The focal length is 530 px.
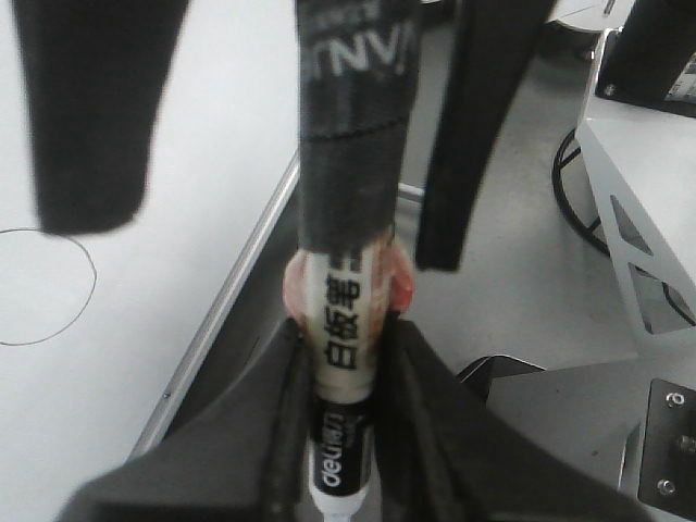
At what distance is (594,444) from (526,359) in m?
0.74

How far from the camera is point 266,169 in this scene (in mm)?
466

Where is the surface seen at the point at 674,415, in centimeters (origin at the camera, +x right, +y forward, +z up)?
(17.7, 29.1, -9.7)

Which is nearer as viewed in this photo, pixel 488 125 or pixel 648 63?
pixel 488 125

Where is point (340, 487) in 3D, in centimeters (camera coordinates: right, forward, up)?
(-0.2, 12.7, -5.9)

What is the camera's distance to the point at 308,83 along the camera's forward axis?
8.2cm

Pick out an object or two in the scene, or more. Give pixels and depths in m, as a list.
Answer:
- marker (346, 360): 0.110 m

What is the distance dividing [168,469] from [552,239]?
1375 millimetres

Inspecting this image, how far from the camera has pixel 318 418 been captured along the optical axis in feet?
0.39

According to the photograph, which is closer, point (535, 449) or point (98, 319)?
point (535, 449)

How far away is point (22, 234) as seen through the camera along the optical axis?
0.33 metres

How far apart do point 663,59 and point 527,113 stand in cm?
119.4

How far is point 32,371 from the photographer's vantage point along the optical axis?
1.095 feet

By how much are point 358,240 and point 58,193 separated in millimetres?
47

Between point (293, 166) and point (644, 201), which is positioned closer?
point (644, 201)

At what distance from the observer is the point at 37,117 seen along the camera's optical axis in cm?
7.1

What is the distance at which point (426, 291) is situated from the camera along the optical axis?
1246 mm

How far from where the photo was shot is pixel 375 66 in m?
0.08
